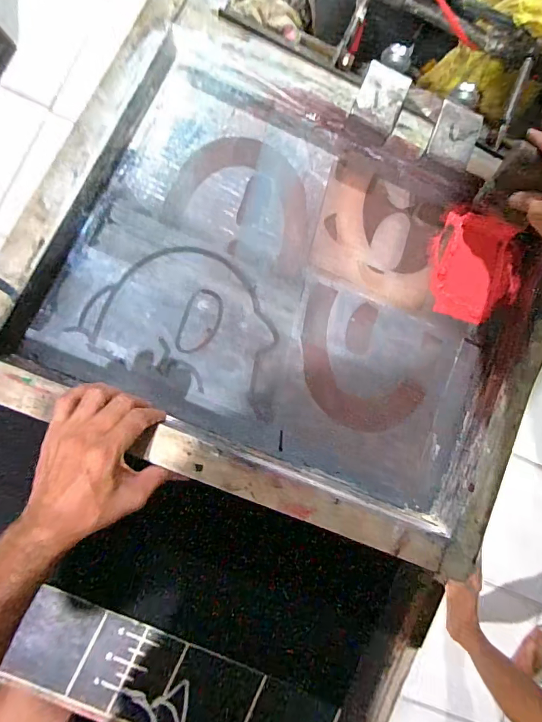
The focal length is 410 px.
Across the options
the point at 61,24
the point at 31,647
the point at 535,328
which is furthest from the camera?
the point at 61,24

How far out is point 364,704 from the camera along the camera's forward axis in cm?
51.9

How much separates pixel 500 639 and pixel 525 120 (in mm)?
1330

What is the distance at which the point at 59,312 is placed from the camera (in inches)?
18.53

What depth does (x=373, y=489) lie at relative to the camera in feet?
1.553

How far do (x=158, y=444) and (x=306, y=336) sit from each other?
0.195m

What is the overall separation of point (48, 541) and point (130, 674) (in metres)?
0.261

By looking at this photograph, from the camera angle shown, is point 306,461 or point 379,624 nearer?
point 306,461

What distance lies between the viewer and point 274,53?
1.496 ft

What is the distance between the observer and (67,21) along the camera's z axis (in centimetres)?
124.5

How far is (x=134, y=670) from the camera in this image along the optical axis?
52.2 centimetres

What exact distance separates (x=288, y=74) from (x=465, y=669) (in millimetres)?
1642

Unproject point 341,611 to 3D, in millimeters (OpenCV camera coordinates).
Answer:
(100, 321, 555)

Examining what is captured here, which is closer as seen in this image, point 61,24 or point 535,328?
point 535,328

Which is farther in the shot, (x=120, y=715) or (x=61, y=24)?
(x=61, y=24)

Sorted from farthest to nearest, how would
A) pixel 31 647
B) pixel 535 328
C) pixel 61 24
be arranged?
pixel 61 24
pixel 31 647
pixel 535 328

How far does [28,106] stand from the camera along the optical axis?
1.325 metres

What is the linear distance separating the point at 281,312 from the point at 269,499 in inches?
8.01

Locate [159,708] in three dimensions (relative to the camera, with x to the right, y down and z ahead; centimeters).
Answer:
(-11.8, 39.0, 51.6)

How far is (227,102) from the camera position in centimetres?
48.7

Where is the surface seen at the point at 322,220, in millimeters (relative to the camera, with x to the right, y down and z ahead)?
(68, -175, 485)

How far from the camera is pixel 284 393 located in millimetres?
476

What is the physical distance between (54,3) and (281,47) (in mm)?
1237
